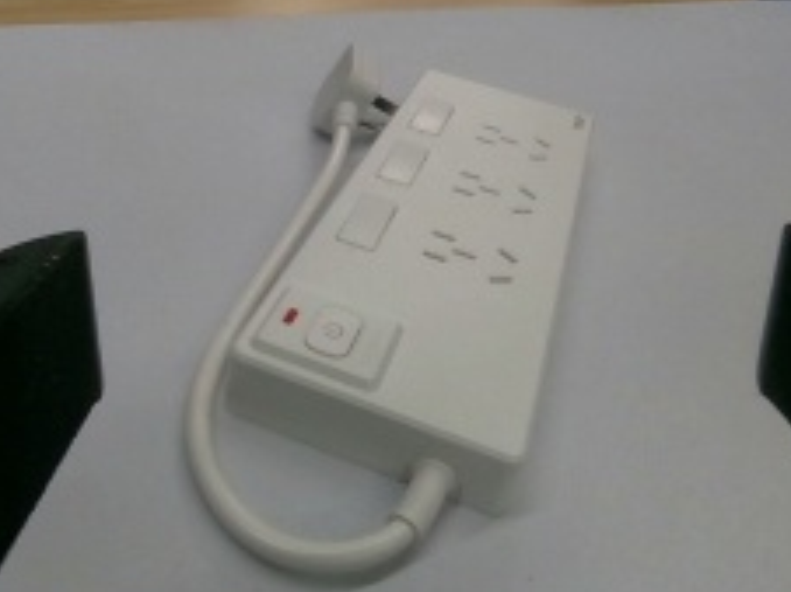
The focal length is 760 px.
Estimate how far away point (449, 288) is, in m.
0.25
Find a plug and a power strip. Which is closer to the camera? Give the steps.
Plug: at (355, 85), depth ≈ 34.2 cm
Power strip: at (390, 348), depth ≈ 22.1 cm
Depths: 22.1 < 34.2
Closer to the camera: power strip
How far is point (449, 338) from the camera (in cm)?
23.0
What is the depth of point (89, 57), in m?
0.39
